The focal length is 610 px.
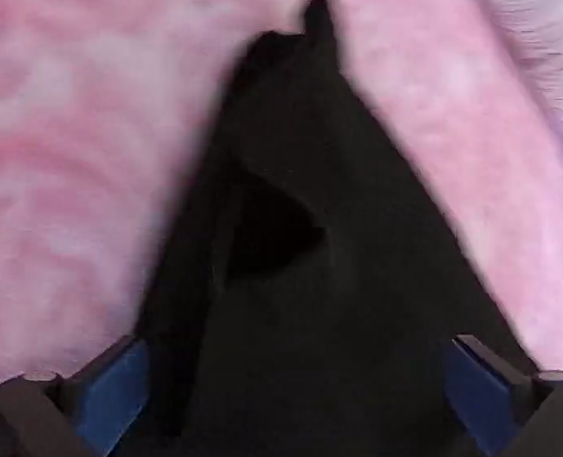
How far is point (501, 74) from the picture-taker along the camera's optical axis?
526 millimetres

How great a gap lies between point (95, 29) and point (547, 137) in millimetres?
631

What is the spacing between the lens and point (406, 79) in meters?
0.353

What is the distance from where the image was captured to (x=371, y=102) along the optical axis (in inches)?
12.51

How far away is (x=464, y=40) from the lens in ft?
1.448

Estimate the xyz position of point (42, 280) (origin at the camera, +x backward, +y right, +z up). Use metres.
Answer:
(-0.173, -0.072, -0.015)

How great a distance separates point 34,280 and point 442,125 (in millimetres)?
304

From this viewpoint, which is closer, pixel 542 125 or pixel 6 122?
pixel 6 122

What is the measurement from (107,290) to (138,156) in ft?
0.147

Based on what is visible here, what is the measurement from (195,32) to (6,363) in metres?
0.129

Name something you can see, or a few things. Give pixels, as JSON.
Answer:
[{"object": "black garment", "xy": [312, 250]}]

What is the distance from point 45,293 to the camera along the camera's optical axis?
174 mm

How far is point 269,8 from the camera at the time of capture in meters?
0.245

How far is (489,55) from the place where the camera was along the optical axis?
1.619 ft

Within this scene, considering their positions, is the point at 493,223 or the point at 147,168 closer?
the point at 147,168

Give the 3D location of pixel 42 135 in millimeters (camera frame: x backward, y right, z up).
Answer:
(-170, -71, 27)

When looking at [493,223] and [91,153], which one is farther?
[493,223]

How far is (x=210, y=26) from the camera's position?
0.217 meters
